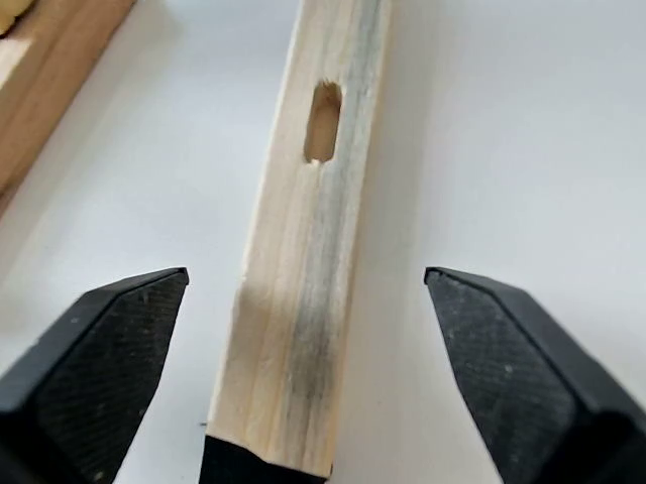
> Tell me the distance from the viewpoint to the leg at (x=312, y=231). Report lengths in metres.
Its depth is about 0.106 metres.
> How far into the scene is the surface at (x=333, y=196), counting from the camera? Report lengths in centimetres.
Close to 10.8 centimetres.
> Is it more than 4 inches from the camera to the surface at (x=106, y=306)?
No.
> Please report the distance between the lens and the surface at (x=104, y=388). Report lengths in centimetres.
That's 6.2 centimetres.
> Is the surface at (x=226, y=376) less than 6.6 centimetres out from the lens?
No.
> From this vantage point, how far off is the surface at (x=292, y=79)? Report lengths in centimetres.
Close to 12.3 centimetres.
